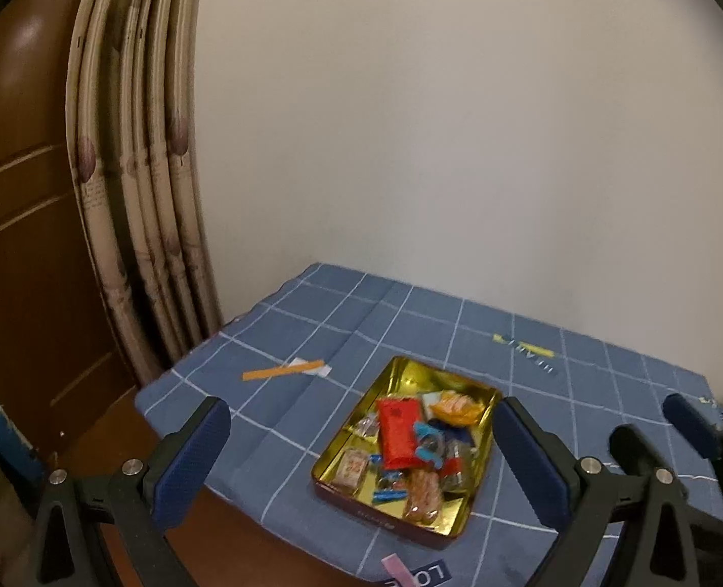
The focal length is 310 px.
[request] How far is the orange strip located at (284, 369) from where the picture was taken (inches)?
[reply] Approx. 19.3 inches
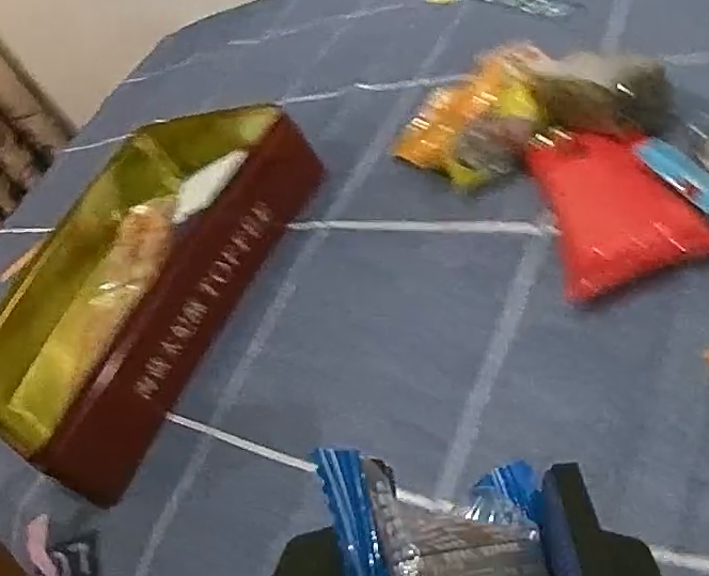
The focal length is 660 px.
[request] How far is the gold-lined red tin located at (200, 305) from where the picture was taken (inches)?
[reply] Approx. 12.9 inches
